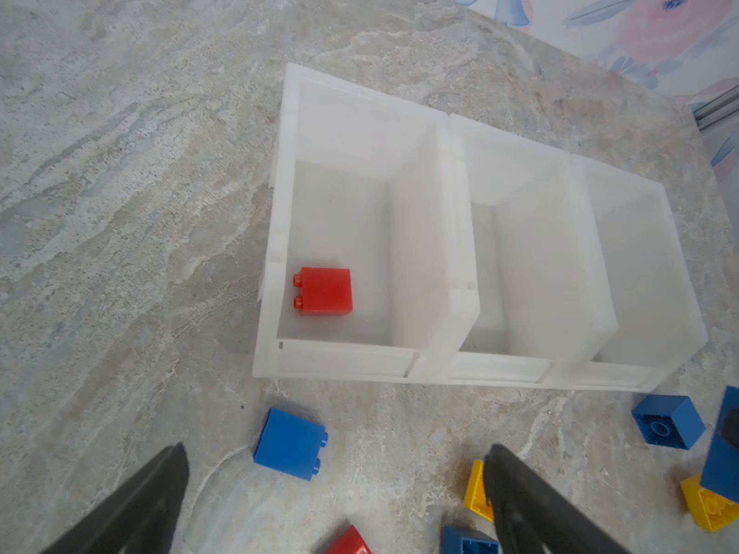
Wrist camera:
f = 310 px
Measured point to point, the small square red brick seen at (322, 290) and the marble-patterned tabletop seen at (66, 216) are 7.0 inches apart.
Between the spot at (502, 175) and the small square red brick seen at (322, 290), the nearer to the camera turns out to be the small square red brick seen at (322, 290).
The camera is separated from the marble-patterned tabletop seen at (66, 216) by 7.3 inches.
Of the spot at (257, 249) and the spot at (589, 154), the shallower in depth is the spot at (257, 249).
